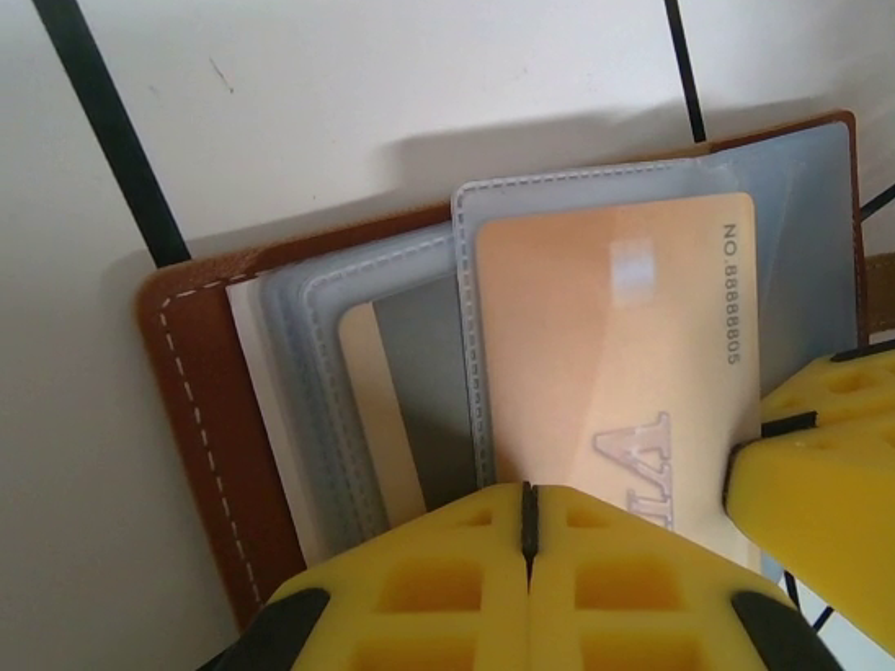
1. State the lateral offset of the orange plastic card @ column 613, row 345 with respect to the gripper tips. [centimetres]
1.3 right
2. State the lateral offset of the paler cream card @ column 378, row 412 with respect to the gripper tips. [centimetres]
2.0 left
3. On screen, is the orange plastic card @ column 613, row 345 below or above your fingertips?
above
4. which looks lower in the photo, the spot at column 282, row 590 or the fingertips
the spot at column 282, row 590
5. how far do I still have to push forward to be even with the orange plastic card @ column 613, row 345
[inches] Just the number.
0.7
